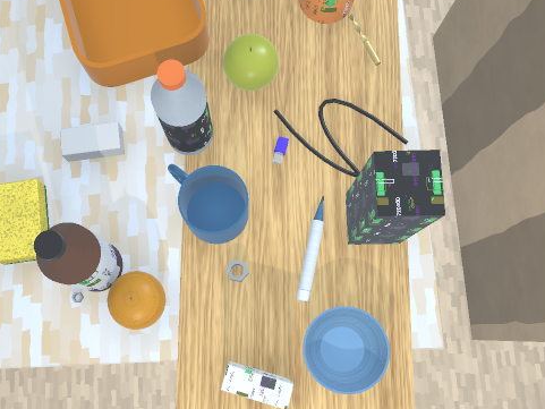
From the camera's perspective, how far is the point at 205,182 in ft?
2.579

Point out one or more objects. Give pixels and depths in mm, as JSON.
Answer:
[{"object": "mug", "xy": [212, 202], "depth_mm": 792}, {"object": "bottle", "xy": [181, 108], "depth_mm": 663}, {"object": "marker", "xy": [311, 254], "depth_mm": 769}]

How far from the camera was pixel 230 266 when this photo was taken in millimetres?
765

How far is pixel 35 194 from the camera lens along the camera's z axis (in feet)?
2.469

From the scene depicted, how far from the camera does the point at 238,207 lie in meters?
0.791

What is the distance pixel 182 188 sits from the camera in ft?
2.364

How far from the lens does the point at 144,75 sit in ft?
2.702

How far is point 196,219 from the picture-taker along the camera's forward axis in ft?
2.579

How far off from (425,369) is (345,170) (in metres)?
0.845

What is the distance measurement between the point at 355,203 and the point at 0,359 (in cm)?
50.0

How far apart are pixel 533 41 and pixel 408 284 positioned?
59.4 centimetres

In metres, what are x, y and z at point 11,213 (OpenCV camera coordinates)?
(-0.342, 0.012, 0.746)

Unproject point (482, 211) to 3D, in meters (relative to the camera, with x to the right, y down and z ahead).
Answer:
(0.470, 0.016, 1.385)

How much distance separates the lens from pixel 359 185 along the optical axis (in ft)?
2.290
